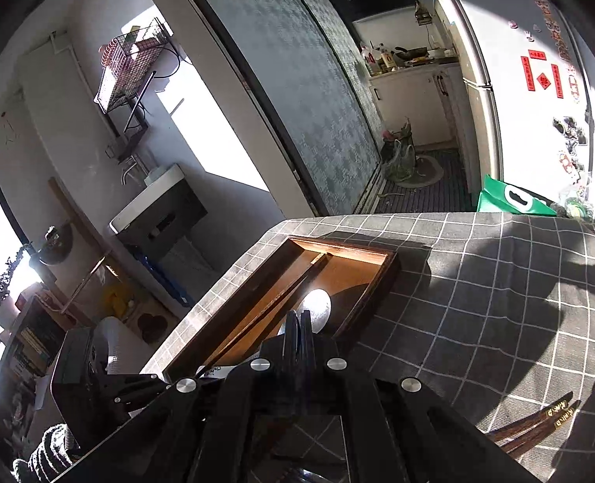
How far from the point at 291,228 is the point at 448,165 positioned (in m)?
1.536

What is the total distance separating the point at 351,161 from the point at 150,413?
135.2 centimetres

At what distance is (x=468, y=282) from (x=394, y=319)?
0.086m

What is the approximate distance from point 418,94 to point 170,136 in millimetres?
1725

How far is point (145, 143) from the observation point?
0.845m

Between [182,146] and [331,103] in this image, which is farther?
[331,103]

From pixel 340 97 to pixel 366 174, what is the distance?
1.642 feet

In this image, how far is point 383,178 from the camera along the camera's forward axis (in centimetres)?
154.9

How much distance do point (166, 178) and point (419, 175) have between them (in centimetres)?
151.1

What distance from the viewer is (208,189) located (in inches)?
33.75

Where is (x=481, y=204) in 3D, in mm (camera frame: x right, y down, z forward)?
(577, -125, 585)

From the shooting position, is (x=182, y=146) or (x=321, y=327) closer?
(x=321, y=327)

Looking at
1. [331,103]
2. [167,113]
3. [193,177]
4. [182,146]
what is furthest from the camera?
[331,103]

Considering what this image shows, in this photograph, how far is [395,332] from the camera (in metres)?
0.196

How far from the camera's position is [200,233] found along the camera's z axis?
1154 millimetres

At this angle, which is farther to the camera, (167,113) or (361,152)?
(361,152)

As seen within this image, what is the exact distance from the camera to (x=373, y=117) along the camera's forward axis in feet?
5.264

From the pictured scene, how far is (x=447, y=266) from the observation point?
21.7cm

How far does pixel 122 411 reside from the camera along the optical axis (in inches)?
5.62

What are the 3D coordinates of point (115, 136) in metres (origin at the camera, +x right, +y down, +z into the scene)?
(-0.952, -0.570, 0.899)

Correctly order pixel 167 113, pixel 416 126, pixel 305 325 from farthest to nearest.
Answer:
pixel 416 126, pixel 167 113, pixel 305 325

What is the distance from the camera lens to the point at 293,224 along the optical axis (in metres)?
0.451

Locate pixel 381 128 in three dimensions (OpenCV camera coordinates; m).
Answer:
(0.678, -0.928, 1.718)
